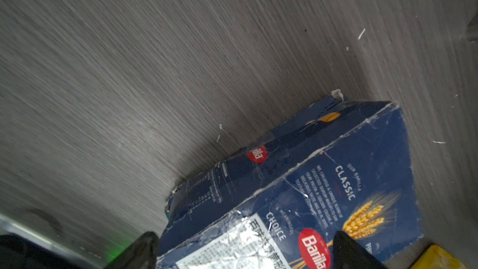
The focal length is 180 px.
How much up-down offset separates the wide blue Barilla pack from the TCP's approach line in the tool frame?
0.3 cm up

Align with the wide blue Barilla pack: left or right?
Right

How far ahead of the fingertips, along the gripper's axis, is the wide blue Barilla pack?
3.1 cm

